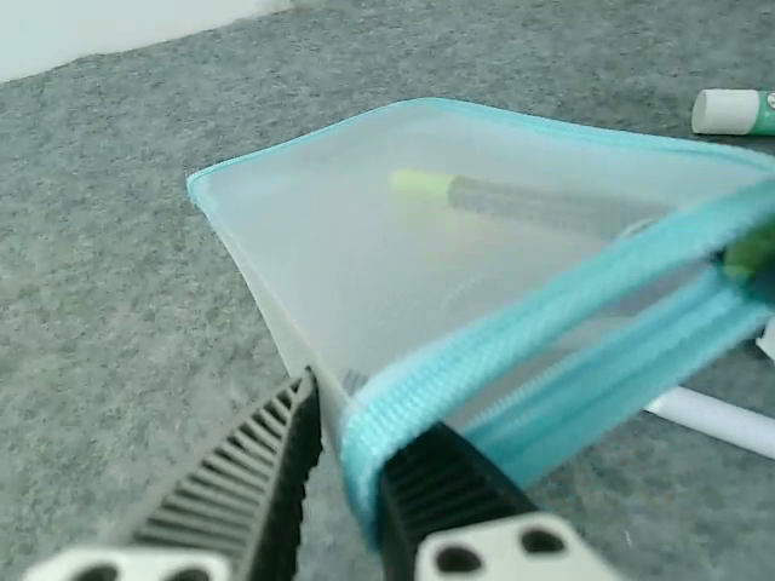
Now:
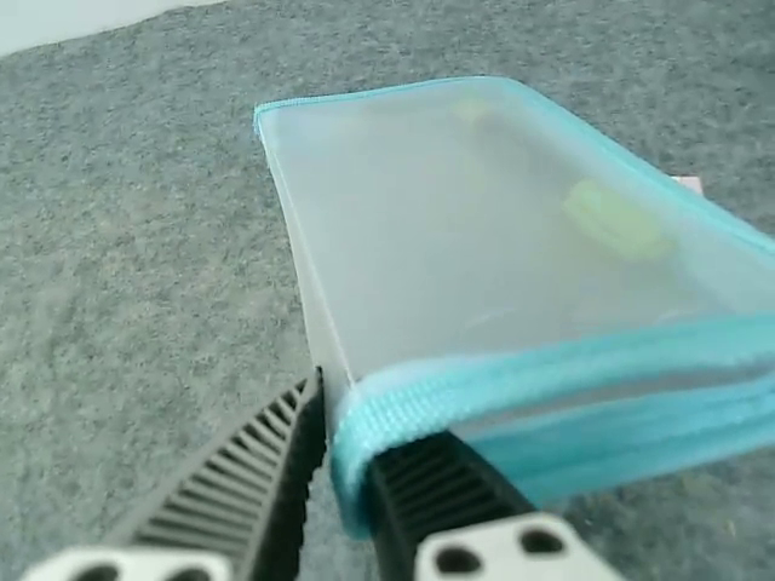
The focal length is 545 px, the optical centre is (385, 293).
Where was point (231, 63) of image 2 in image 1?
[143, 109]
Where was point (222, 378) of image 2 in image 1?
[130, 428]
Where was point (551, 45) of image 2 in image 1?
[451, 85]
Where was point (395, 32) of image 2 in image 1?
[304, 75]
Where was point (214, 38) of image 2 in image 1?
[125, 84]
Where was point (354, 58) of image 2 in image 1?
[265, 101]
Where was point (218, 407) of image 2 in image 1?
[126, 459]
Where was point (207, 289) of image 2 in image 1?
[116, 338]
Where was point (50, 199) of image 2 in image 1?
out of view
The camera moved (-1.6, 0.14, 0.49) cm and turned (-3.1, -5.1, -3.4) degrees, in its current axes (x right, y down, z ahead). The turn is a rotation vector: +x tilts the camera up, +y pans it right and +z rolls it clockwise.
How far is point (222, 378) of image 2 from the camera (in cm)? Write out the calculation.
In image 1: (130, 428)
Lens distortion: small
With the camera's turn undone = (130, 428) rotated by (3.1, 5.1, 3.4) degrees = (183, 380)
Shift in x = 183 − 222 = -39 px
Pixels from centre = 183 − 385 = -202 px
Depth = (focal length × move right − pixels from centre × move ahead) ÷ shift = (545 × (-1.6) − (-202) × 0.49) ÷ (-39) = (-872 − (-98.98)) ÷ (-39) = -773.02 ÷ (-39) = 19.8 cm
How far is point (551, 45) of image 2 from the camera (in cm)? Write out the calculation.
In image 1: (451, 85)
Lens distortion: small
With the camera's turn undone = (451, 85) rotated by (3.1, 5.1, 3.4) degrees = (517, 53)
Shift in x = 517 − 551 = -34 px
Pixels from centre = 517 − 385 = 132 px
Depth = (focal length × move right − pixels from centre × move ahead) ÷ shift = (545 × (-1.6) − 132 × 0.49) ÷ (-34) = (-872 − 64.68) ÷ (-34) = -936.68 ÷ (-34) = 27.5 cm
